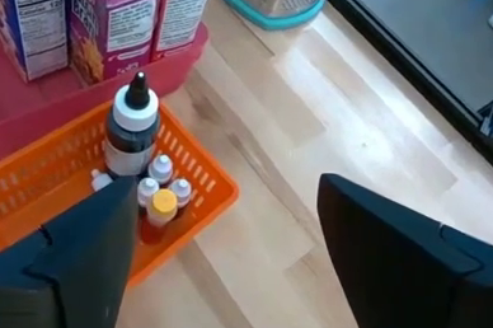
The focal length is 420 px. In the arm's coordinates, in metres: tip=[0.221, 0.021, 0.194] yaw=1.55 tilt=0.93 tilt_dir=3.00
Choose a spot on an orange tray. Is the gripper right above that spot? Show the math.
Orange tray: at (55, 198)
Going straight down, the gripper lands at: (166, 314)
Offset right in the image ≈ -0.088 m
Offset up in the image ≈ 0.077 m
Image right, in the arm's axes = (cos(yaw), sin(yaw)) = (cos(1.55), sin(1.55)) = (0.021, 1.000)
Image up, in the arm's axes = (-sin(yaw), cos(yaw)) = (-1.000, 0.021)
Move = offset right · image right + offset up · image up = -0.088 · (0.021, 1.000) + 0.077 · (-1.000, 0.021) = (-0.079, -0.086) m
Goal = tip + move = (0.221, 0.021) + (-0.079, -0.086) = (0.142, -0.065) m
Distance to move = √((-0.079)² + (-0.086)²) = 0.117 m
Lined up (within 0.02 m)? 0.117 ≥ 0.02, so no
